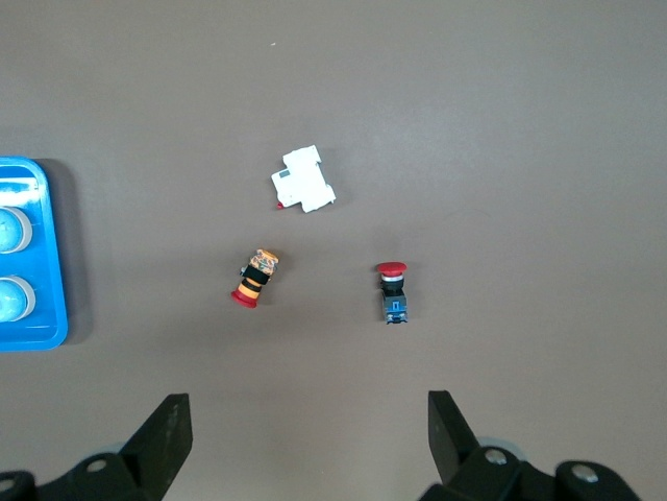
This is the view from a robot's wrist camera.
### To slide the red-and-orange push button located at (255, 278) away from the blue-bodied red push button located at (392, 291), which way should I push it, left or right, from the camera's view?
left

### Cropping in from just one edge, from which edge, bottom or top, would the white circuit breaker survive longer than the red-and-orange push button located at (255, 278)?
bottom

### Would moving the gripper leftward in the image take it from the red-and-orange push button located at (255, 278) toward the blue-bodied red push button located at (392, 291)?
no

